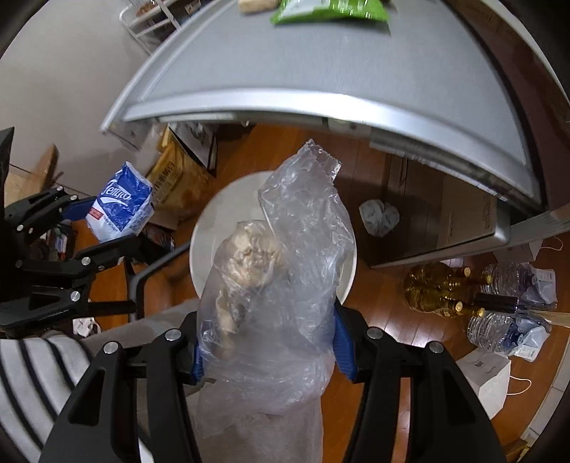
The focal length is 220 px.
more remote of the surface at (320, 123) and the surface at (349, 206)	The surface at (349, 206)
shallower of the surface at (404, 215) and the surface at (426, 280)	The surface at (404, 215)
true distance the surface at (404, 215) to the surface at (178, 342)	50 cm
camera-to-surface at (330, 222) distance	10 cm
